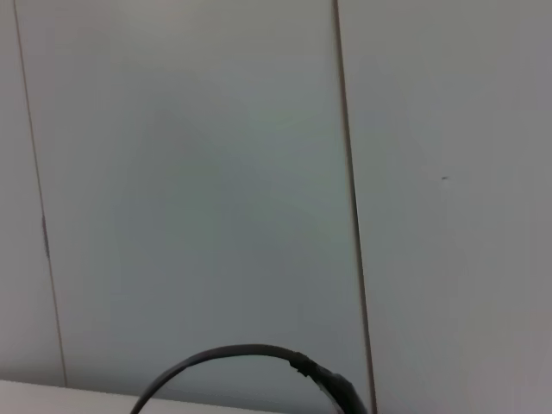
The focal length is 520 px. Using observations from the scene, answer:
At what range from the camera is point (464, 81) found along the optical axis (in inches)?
15.94

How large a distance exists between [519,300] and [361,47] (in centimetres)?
23.8

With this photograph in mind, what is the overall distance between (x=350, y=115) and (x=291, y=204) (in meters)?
0.100

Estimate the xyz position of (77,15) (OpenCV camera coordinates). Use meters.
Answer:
(-0.220, -0.208, 0.567)

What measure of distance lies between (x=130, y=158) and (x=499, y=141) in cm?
36.8

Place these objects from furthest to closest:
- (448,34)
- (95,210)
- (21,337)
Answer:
(21,337) > (95,210) > (448,34)

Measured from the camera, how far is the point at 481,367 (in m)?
0.430

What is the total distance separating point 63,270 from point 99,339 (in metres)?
0.092

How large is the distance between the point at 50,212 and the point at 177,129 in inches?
8.10

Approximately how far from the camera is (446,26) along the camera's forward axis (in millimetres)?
406

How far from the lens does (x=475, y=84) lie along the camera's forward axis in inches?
15.82

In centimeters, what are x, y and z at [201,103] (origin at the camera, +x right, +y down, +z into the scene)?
(-7.9, -10.3, 51.4)

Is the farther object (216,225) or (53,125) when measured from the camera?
(53,125)

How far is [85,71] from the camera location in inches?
22.55

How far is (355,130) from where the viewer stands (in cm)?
44.7

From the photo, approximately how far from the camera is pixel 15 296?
0.655 m

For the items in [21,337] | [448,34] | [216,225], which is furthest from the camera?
[21,337]

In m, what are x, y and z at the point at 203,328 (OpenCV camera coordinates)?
(-0.083, 0.127, 0.552)

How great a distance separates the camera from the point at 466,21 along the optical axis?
39.9 cm

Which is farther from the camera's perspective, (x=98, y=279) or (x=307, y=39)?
(x=98, y=279)

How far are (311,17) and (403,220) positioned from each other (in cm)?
19.1

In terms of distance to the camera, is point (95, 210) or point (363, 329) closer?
point (363, 329)

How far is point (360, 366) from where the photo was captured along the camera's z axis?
0.477 m
